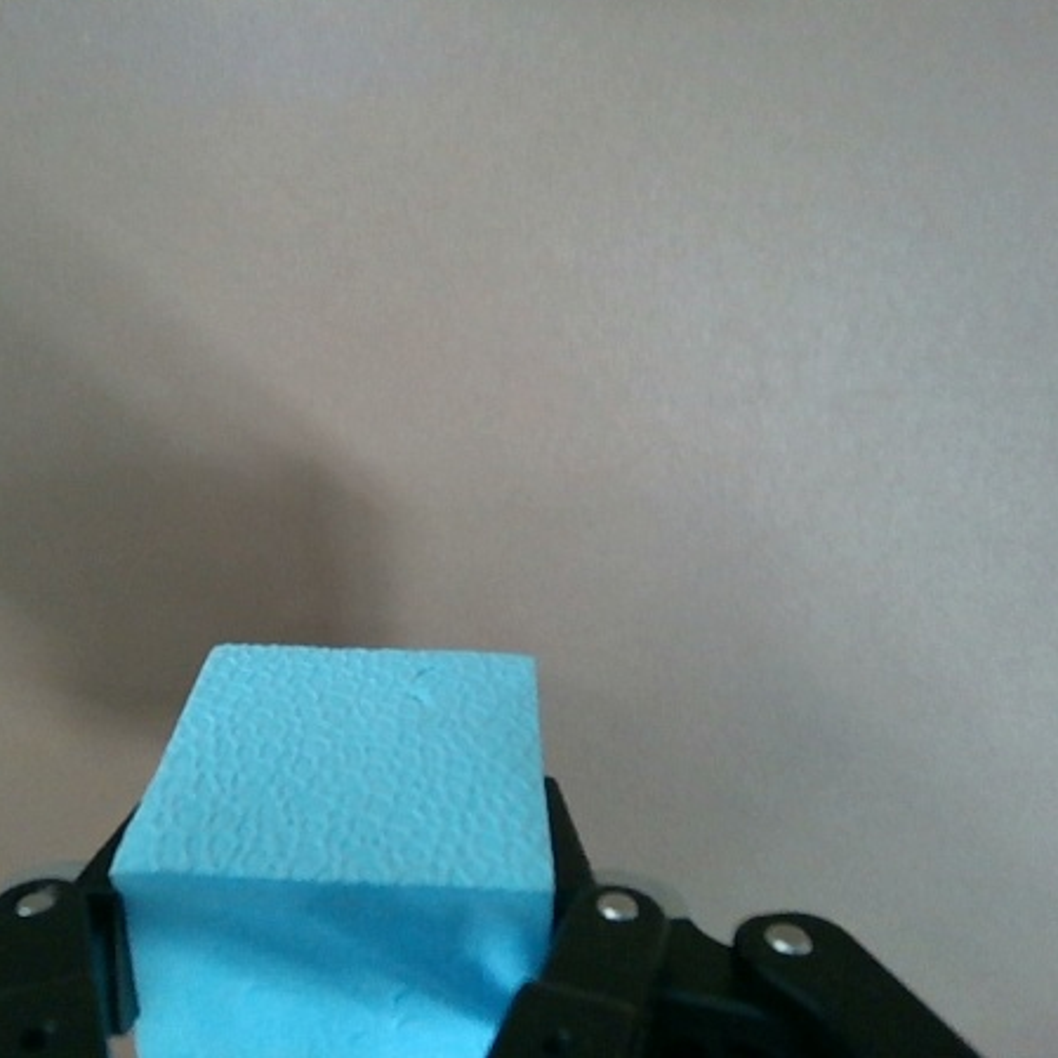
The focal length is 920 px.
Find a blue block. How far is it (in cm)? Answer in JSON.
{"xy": [338, 870], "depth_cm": 11.8}
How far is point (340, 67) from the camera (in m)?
0.18
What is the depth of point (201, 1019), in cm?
12.2
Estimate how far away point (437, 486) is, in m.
0.21
